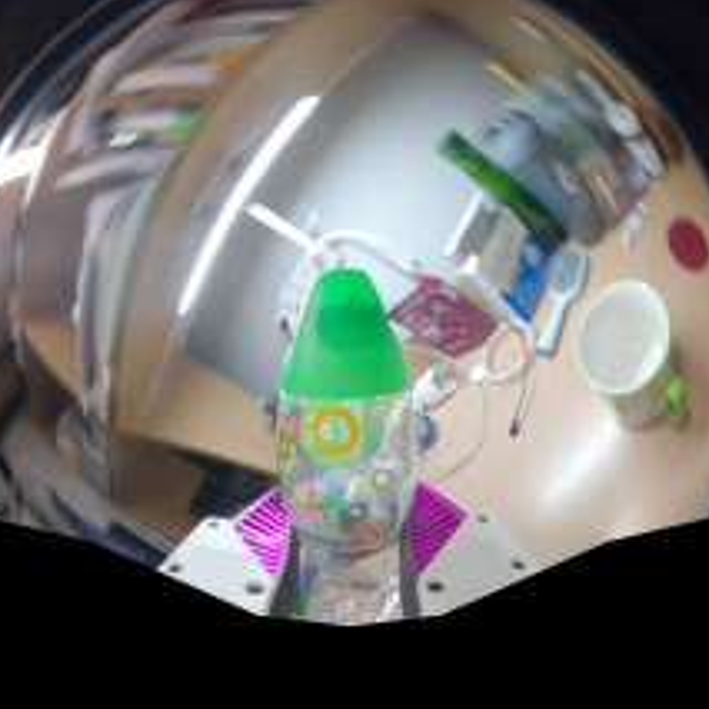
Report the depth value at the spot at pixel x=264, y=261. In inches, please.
22.6 in
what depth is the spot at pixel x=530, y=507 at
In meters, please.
0.223 m
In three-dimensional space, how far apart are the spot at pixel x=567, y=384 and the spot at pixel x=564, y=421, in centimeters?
4.5 cm
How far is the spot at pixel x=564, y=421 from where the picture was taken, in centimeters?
24.4 cm
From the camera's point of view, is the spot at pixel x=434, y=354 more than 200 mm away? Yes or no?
yes
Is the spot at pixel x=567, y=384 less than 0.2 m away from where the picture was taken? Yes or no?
no
